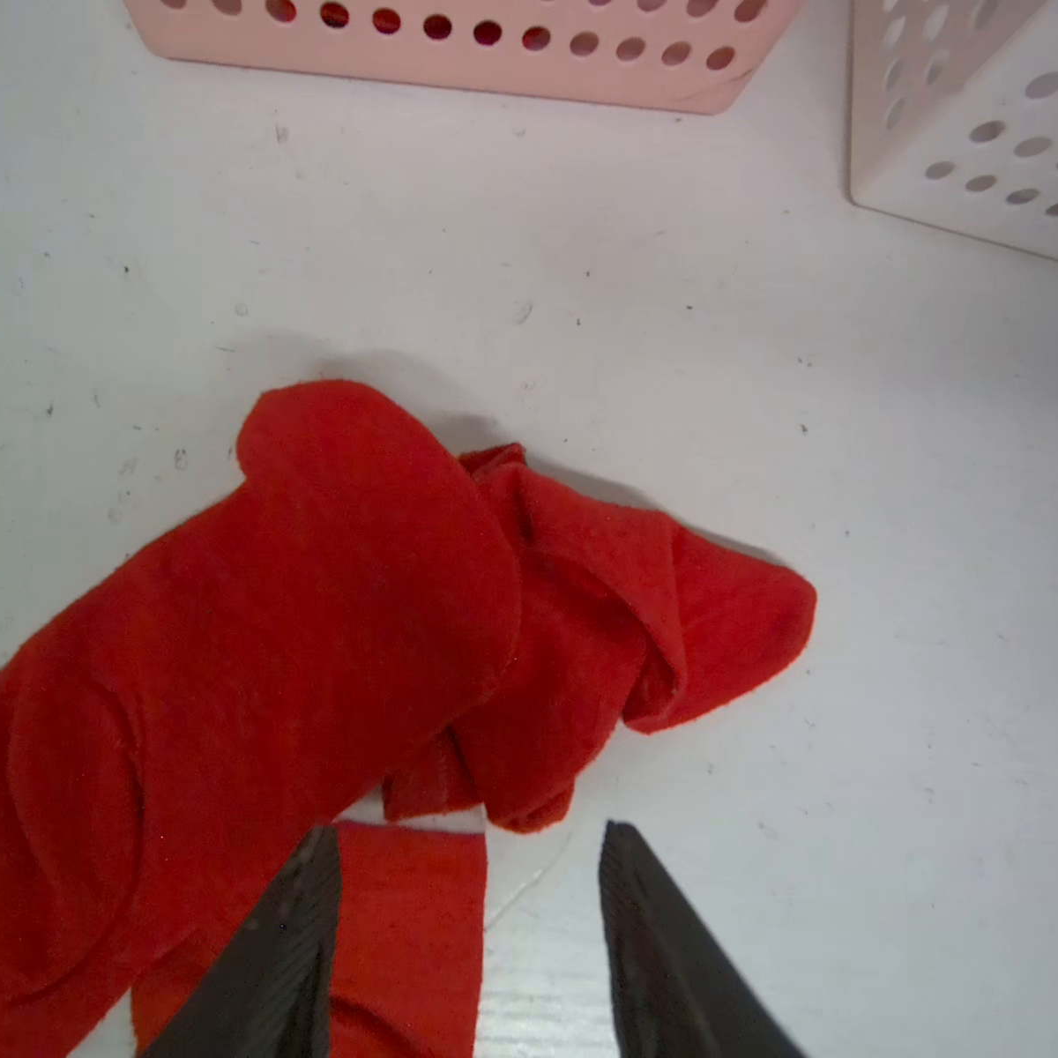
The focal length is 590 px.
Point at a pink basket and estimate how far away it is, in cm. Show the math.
Position in the image: (639, 53)
Opposite edges: (167, 56), (764, 56)
Size in pixels = 764 - 167 = 597 px
Actual size ≈ 18.4 cm
Distance from the camera = focal length * actual size / size in pixels = 590 * 18.4 / 597 = 18.2 cm
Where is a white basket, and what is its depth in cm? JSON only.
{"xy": [1027, 115], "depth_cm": 16.2}
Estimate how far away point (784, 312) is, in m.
0.197
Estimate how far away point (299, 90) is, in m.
0.189
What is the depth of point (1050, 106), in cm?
15.8
